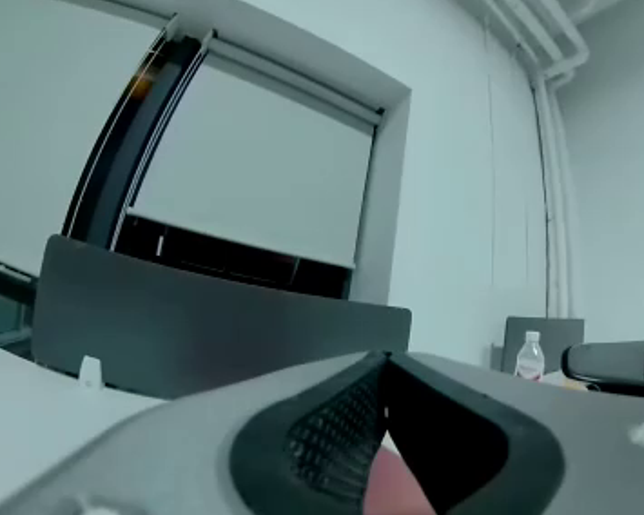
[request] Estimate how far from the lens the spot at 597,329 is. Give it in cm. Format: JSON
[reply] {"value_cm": 102.7}
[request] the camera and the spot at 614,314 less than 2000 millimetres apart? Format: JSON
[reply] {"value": true}
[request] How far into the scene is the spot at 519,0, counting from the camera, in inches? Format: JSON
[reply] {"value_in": 34.7}
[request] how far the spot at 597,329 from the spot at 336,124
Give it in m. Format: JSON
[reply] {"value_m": 1.706}
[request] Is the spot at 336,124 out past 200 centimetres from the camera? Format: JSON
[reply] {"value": false}
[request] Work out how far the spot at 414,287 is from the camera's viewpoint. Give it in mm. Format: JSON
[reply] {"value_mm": 777}
